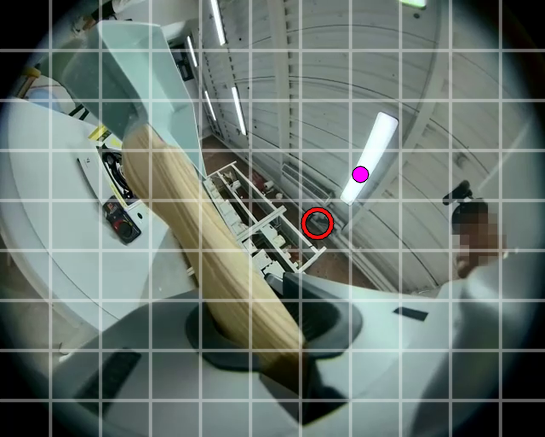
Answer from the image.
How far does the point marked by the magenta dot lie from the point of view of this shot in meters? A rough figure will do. 1.3
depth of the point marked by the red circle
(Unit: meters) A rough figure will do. 2.8
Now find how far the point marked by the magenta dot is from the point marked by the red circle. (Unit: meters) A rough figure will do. 1.7
